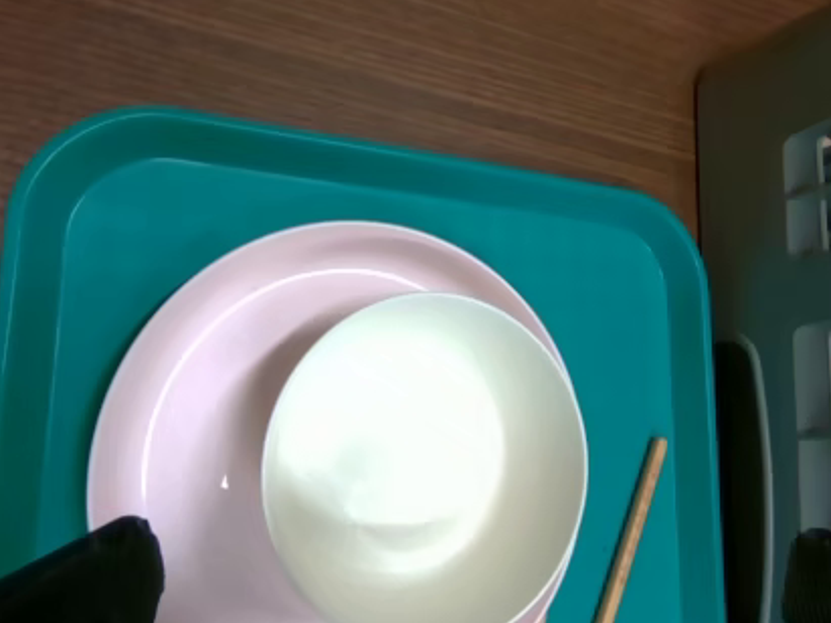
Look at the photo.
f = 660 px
**so is the white bowl at (425, 452) left of the tool tip or what
Reply YES or NO.**
YES

**so is the teal plastic tray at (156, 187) left of the tool tip or what
Reply YES or NO.**
YES

**so is the plate at (227, 336) left of the tool tip or what
Reply YES or NO.**
YES

**what is distance of the plate at (227, 336) to the camera**
The camera is 23.7 cm from the plate at (227, 336).

**Teleop question: on the wrist feed, do I drive up or down to aim at the teal plastic tray?**
Camera frame says up.

**I need the approach-axis distance from the fingertips to the teal plastic tray.**
Still 16.9 cm.

